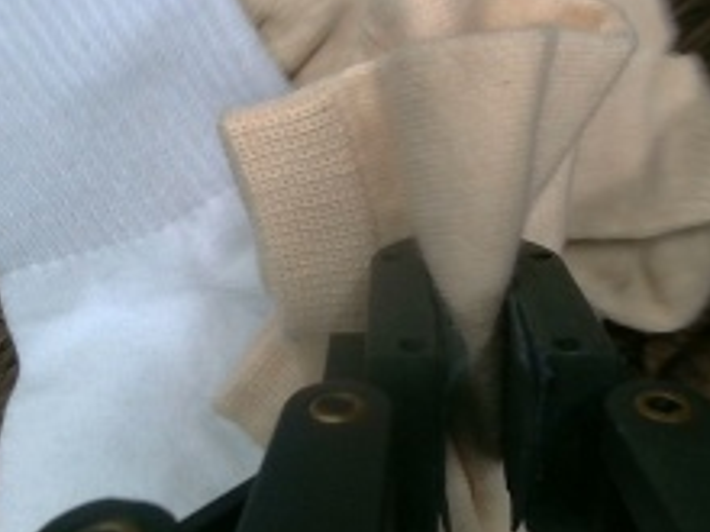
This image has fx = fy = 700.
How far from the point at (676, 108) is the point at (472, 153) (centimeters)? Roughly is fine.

9 cm.

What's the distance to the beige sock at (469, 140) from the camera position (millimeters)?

89 mm.

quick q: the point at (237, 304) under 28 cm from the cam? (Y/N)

Y.

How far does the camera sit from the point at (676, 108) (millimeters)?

151 mm.

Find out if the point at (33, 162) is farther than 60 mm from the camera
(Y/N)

Y.

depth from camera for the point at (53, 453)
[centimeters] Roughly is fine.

14 cm.

